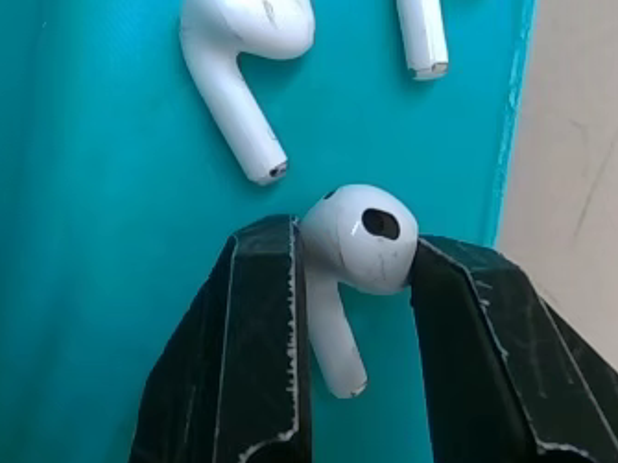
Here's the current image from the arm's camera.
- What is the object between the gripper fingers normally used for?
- It is worn in the ear to listen to audio.
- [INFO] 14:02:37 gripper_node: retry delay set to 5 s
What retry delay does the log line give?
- 5 seconds
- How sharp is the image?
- Slightly soft and low resolution
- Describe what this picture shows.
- A black two-fingered gripper is closing around a white earbud on a teal surface, with two more white earbud-like pieces nearby.
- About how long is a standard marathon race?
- A standard marathon is about 42.2 kilometres, or 26.2 miles, long.
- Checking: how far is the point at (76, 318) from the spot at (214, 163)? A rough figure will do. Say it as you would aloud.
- One inch.
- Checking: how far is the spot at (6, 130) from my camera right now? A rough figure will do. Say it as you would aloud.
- Three inches.
